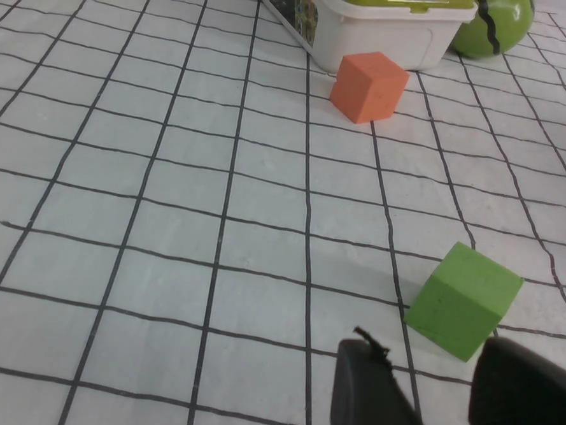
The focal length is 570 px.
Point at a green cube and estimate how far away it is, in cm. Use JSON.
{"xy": [465, 299], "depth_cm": 26.2}
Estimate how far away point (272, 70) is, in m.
0.47
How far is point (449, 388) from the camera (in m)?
0.27
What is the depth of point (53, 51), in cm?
43.2
